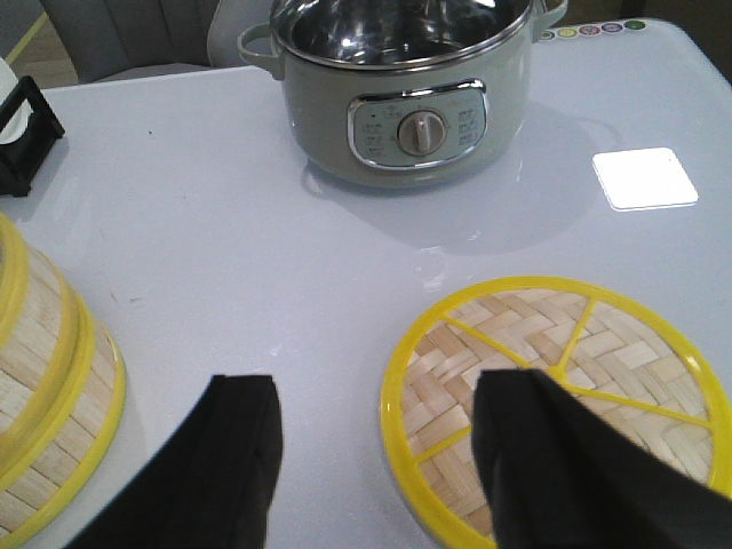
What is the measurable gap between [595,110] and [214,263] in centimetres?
43.4

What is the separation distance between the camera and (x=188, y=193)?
0.59 metres

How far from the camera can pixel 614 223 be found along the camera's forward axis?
50.2cm

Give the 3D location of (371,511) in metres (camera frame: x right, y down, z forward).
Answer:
(0.006, 0.158, 0.358)

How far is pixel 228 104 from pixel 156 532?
27.26 inches

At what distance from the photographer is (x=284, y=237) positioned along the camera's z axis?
21.09 inches

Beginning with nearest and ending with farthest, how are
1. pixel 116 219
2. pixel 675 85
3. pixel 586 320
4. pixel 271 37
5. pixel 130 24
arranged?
pixel 586 320 < pixel 271 37 < pixel 116 219 < pixel 675 85 < pixel 130 24

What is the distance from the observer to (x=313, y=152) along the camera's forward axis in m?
0.55

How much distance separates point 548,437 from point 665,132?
589 millimetres

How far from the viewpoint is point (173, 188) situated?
1.981 feet

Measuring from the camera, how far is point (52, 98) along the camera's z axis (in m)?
0.76

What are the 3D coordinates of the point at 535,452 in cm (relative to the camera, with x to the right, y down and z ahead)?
(2.6, 2.8, 8.4)

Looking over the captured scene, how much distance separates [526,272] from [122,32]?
1.30 metres

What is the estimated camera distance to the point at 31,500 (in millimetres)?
355

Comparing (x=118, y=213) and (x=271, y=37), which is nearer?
(x=271, y=37)

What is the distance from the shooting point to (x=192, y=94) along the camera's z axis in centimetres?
73.2

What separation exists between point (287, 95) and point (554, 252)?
285mm

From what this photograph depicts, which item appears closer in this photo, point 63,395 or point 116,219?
point 63,395

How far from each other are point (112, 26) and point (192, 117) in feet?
2.89

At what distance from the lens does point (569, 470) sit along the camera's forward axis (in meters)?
0.08

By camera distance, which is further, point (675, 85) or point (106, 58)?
point (106, 58)

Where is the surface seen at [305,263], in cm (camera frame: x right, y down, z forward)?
(-5.1, 0.2, 51.0)

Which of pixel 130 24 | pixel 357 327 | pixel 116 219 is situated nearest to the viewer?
pixel 357 327
